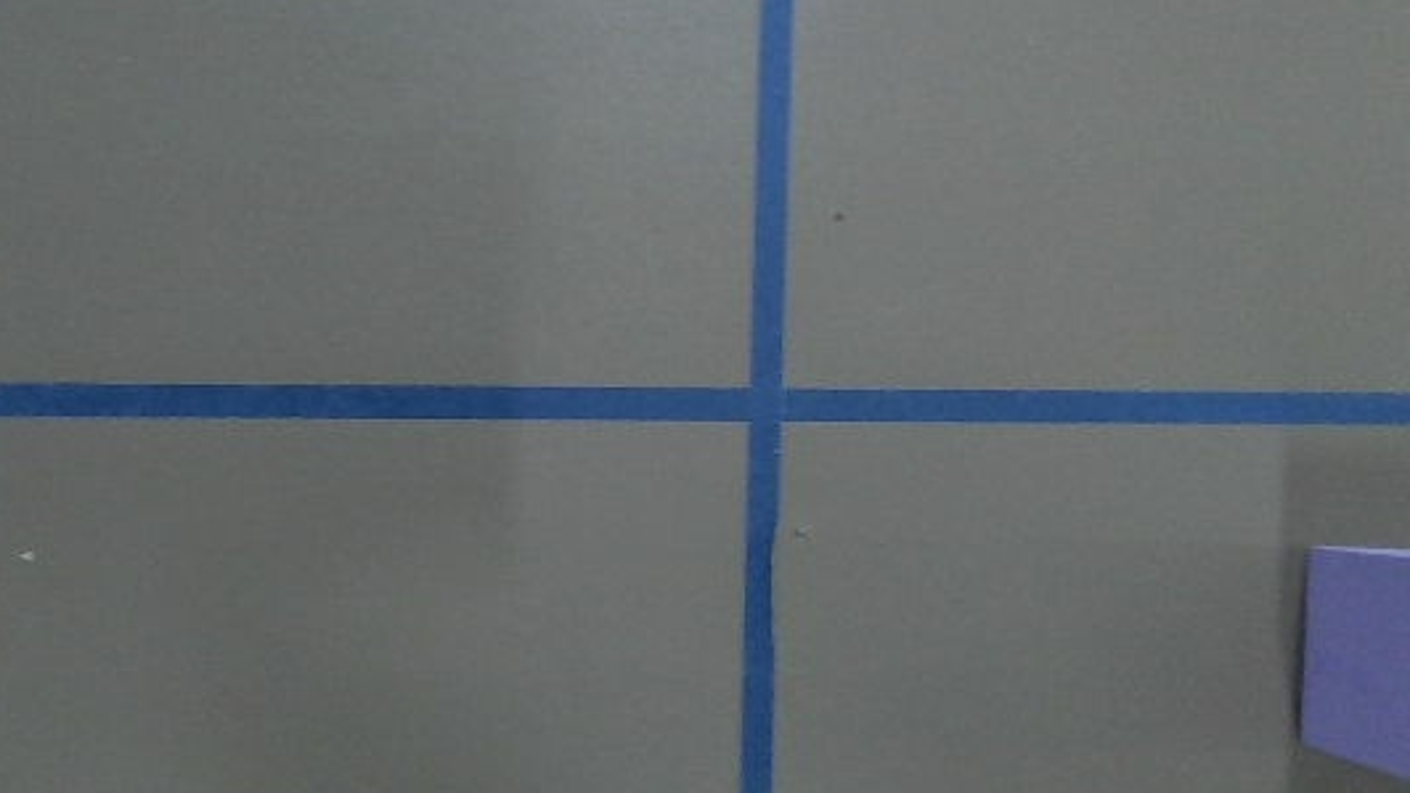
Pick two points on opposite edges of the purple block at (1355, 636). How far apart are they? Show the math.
Actual span ≈ 5.9 cm
Opposite edges: (1355, 550), (1355, 759)
Span in the image = 759 − 550 = 209 px
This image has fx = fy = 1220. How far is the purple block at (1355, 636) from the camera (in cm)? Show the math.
Distance from the camera = focal length × actual span ÷ span in the image = 1220 × 5.9 ÷ 209 = 34.4 cm
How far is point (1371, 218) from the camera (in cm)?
37.8
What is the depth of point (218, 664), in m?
0.353
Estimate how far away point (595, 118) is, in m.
0.363
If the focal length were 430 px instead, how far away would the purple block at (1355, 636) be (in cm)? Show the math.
Distance from the camera = focal length × actual span ÷ span in the image = 430 × 5.9 ÷ 209 = 12.1 cm
